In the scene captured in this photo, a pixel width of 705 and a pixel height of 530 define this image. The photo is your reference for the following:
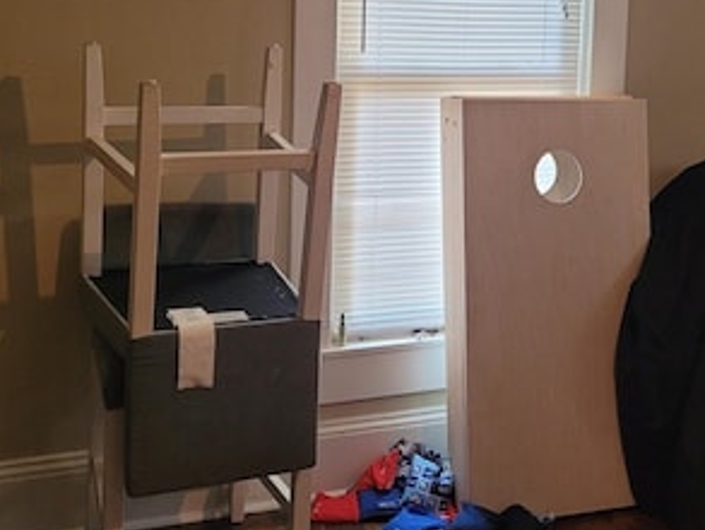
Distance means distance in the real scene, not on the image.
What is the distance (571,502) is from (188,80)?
4.80ft

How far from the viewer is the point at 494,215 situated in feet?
9.59

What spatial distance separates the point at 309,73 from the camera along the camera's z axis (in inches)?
114

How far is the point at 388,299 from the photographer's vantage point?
10.3 ft

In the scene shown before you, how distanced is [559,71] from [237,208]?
0.99 meters

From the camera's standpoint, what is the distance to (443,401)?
10.7 feet

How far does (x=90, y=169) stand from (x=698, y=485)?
163 cm

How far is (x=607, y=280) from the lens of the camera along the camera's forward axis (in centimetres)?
302

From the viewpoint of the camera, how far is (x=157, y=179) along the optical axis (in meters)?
2.16

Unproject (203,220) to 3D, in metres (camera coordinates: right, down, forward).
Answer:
(-0.36, -0.11, 2.89)

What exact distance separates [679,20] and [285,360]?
1.68m

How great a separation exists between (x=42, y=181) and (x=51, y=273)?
221 millimetres

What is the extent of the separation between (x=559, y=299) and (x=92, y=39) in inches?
52.2

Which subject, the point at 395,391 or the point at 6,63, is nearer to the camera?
the point at 6,63

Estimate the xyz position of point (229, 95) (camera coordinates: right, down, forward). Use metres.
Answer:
(-0.30, -0.42, 2.85)

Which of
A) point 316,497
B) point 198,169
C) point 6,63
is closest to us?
point 198,169

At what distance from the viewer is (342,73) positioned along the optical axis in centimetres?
298

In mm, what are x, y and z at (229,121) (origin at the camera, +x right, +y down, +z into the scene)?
(-285, -337, 2714)

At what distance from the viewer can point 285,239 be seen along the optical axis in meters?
2.99

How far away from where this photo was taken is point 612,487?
10.1 ft

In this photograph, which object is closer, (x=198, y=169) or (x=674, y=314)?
(x=198, y=169)

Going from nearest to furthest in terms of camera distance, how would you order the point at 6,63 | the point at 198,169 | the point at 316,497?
the point at 198,169 < the point at 6,63 < the point at 316,497

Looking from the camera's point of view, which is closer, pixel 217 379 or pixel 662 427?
pixel 217 379
